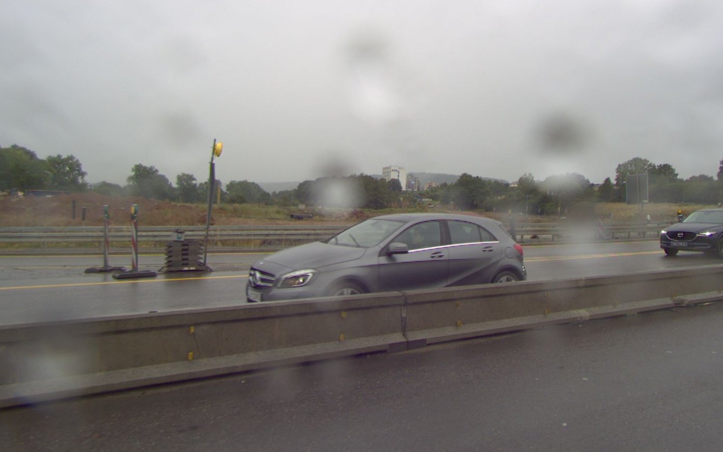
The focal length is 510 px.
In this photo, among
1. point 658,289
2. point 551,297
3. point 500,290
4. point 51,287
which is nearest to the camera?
point 500,290

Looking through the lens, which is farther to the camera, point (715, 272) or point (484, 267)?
point (715, 272)

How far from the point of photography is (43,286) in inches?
355

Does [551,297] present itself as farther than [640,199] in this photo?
No

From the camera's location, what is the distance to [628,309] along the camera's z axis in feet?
24.8

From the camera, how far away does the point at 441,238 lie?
762 cm

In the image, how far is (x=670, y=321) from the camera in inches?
314

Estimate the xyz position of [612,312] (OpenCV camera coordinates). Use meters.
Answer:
(3.60, 1.19, 7.33)

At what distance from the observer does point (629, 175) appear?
93.4 ft

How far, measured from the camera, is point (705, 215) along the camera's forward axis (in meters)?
17.2

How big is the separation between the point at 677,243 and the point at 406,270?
1508 cm

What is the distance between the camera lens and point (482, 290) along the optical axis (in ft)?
20.2

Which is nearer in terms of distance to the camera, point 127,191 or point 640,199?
point 640,199

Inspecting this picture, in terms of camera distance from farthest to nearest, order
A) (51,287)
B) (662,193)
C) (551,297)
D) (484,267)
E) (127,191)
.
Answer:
(127,191) → (662,193) → (51,287) → (484,267) → (551,297)

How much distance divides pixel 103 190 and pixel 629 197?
231 ft

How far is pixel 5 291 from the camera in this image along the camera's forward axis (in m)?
8.40

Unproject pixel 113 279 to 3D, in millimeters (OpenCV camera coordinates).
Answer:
(-4848, 998, 10152)

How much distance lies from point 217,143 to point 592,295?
349 inches

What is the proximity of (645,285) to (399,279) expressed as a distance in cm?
420

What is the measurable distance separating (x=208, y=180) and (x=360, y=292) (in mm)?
7633

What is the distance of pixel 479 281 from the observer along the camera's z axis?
20.2 ft

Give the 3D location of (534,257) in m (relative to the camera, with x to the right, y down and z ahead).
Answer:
(2.66, 0.47, 7.85)

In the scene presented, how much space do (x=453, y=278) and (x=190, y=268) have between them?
7071mm
